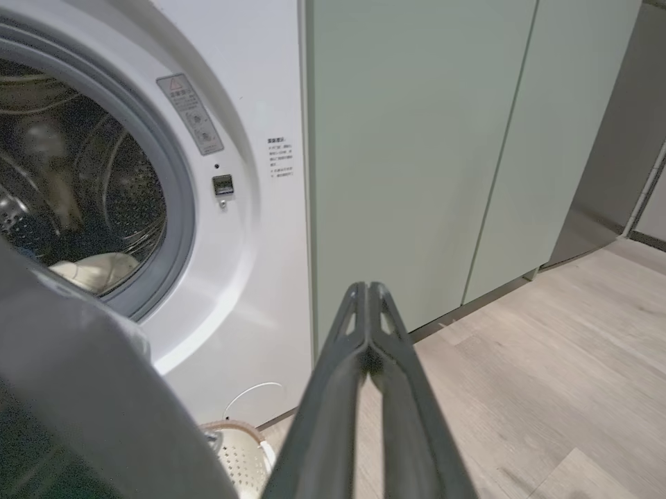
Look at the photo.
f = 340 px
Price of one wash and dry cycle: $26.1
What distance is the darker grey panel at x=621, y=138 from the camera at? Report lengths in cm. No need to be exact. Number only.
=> 90
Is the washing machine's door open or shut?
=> Open
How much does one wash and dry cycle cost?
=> $26.1
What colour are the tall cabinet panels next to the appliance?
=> Pale green
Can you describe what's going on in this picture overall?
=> A gripper with two slim fingers points into a room with a front-loading washing machine on the left. Beside the machine is a run of flat cabinet panels above a wood-look floor. Part of a basket with small holes shows at the bottom.
